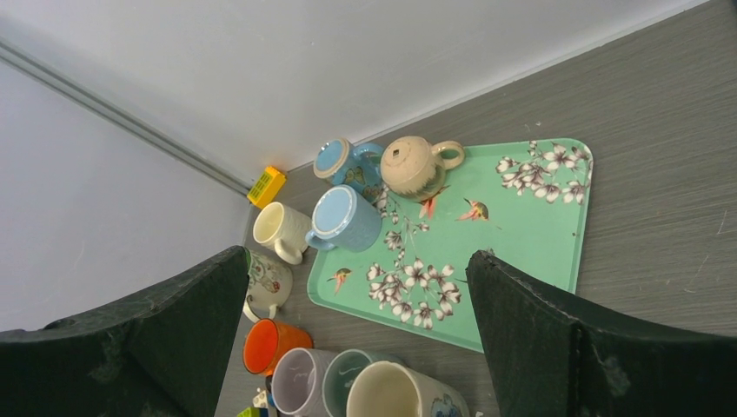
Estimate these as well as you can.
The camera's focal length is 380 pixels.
Of the point at (265, 244) and the point at (564, 309), which lies nearer to the camera? Tell me briefly. -> I'd say the point at (564, 309).
The point at (592, 332) is how far from the point at (580, 332)? Report lengths in millimeters. No need to be exact. Tell me briefly. -> Around 3mm.
Need depth of the point at (580, 332) from the camera. Report lengths in millimeters. No need to be exact. Tell me briefly. -> 73mm, roughly.
Find the depth of the point at (202, 286). Report lengths in millimeters. No need to be exact. Tell me briefly. -> I'd estimate 108mm.
Please determine whether the point at (592, 332) is closer to the camera than the point at (505, 175). -> yes
How far off is the point at (693, 232) from the point at (505, 175)? Report lengths in millimeters. No need to be exact. Tell me briefly. -> It's about 230mm.
